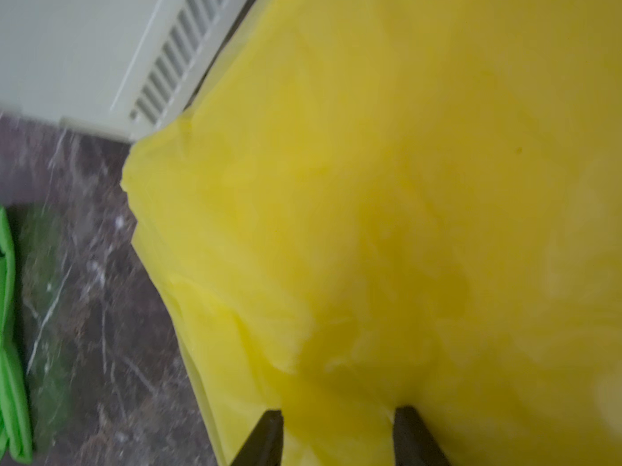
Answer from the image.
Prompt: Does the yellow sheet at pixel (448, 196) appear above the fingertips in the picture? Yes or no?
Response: yes

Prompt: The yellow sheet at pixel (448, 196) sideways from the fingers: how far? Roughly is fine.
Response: right by 3 centimeters

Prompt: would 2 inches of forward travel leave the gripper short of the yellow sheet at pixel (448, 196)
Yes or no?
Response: no

